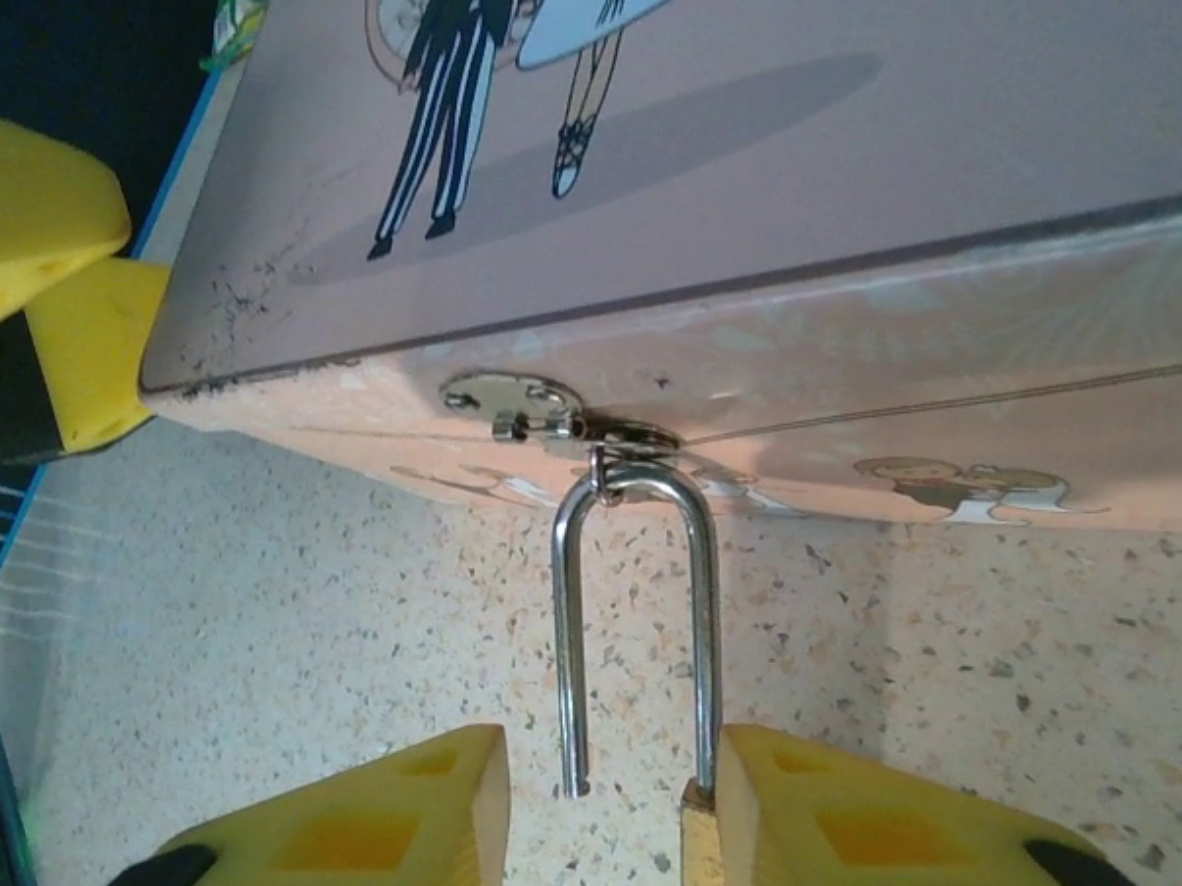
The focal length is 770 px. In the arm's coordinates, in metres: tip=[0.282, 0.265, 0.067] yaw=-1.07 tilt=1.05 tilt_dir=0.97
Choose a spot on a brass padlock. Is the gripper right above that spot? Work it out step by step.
Brass padlock: pixel (702, 885)
Spot straight below the gripper: (815, 781)
Gap right in the picture ≈ -0.012 m
Gap up in the picture ≈ -0.015 m
Picture right, in the arm's axes = (cos(yaw), sin(yaw)) = (cos(-1.07), sin(-1.07)) = (0.480, -0.877)
Picture up, in the arm's axes = (-sin(yaw), cos(yaw)) = (0.877, 0.480)
Move = gap right × picture right + gap up × picture up = -0.012 × (0.480, -0.877) + (-0.015) × (0.877, 0.480) = (-0.019, 0.003) m
New position = tip + move = (0.282, 0.265) + (-0.019, 0.003) = (0.263, 0.268) m
Distance to move = √((-0.019)² + 0.003²) = 0.019 m
Lined up (within 0.02 m)? 0.019 < 0.02, so yes
